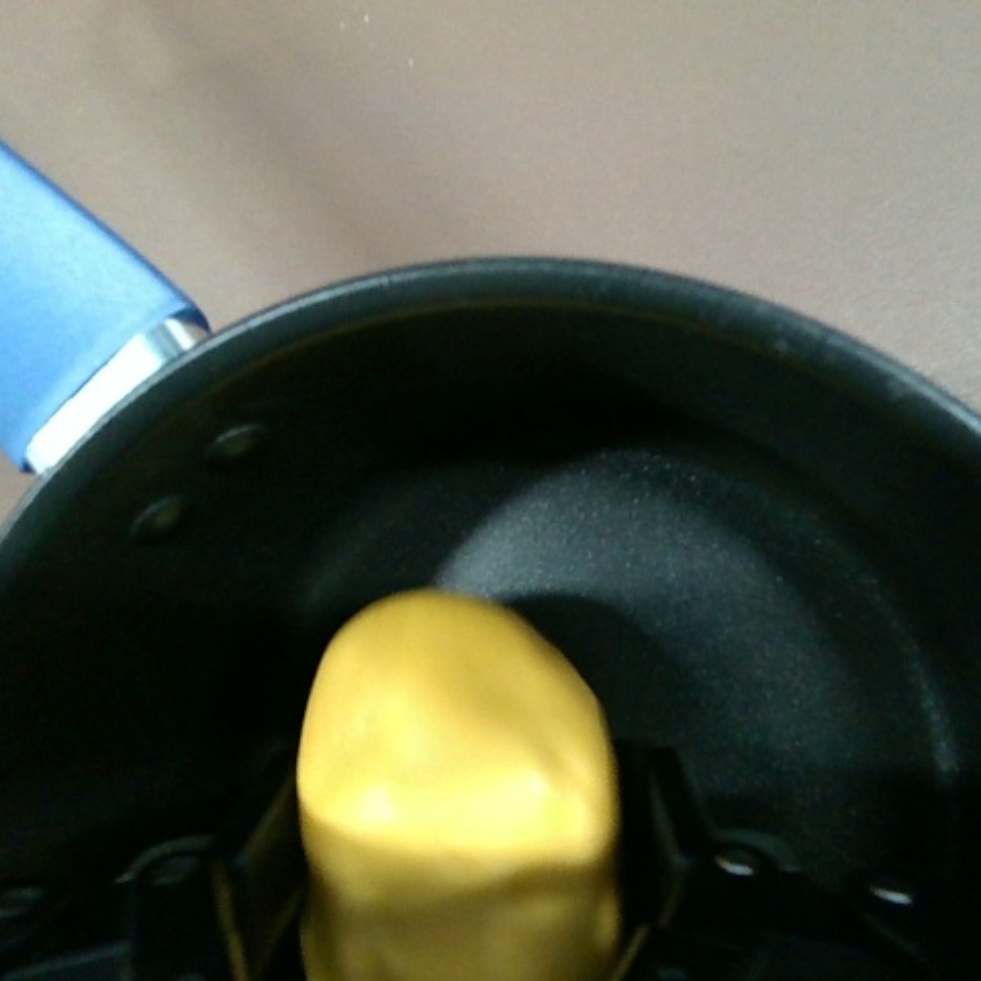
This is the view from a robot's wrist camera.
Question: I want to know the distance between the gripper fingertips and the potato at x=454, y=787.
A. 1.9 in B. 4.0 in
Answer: A

